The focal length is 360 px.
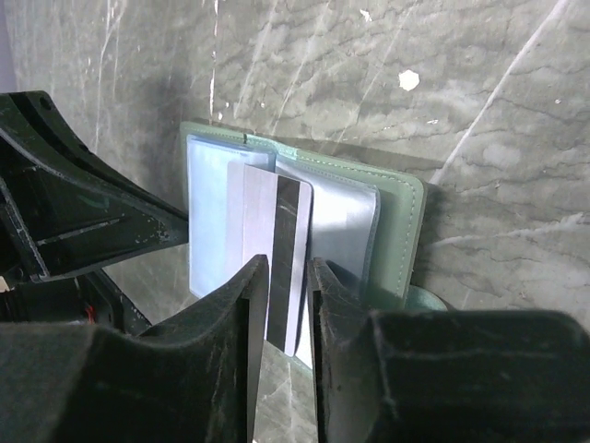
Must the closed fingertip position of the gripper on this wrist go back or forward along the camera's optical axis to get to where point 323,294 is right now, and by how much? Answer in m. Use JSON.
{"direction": "back", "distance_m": 0.050}

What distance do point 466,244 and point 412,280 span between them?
2.5cm

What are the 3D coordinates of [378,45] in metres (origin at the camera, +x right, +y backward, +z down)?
(0.027, -0.129, -0.062)

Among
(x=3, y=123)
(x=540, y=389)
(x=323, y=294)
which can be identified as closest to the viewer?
(x=540, y=389)

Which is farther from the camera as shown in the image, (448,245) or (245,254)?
(245,254)

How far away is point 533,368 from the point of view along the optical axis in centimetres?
3.1

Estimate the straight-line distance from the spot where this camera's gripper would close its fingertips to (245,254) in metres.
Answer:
0.039

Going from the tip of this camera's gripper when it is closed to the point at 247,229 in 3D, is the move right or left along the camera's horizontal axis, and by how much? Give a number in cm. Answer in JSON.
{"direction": "left", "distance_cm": 2.3}

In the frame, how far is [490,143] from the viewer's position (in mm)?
109

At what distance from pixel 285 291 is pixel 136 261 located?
0.689ft

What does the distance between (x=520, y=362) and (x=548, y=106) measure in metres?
0.093

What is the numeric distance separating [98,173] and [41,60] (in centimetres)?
32.1

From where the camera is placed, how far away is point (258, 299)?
127 millimetres

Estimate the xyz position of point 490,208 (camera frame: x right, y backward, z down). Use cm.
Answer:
(5.9, -11.2, -0.3)

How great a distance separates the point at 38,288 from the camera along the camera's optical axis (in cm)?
37.4

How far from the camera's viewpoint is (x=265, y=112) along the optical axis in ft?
0.572

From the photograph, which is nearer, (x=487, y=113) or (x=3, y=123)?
(x=487, y=113)

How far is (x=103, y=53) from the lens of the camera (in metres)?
0.293

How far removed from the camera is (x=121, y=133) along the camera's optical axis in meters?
0.295

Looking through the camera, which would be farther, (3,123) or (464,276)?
(3,123)

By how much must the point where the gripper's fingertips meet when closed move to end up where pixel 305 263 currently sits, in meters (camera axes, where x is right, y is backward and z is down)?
(0.005, -0.004, 0.002)

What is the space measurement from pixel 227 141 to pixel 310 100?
0.057 m

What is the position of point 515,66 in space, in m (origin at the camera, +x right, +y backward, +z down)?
(0.060, -0.101, -0.043)

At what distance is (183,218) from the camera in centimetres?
22.5

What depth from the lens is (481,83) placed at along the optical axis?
0.108m

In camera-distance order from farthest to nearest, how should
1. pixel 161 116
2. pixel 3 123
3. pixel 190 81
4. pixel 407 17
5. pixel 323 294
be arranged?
pixel 161 116 → pixel 190 81 → pixel 3 123 → pixel 407 17 → pixel 323 294

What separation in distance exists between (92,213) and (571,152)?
0.731ft
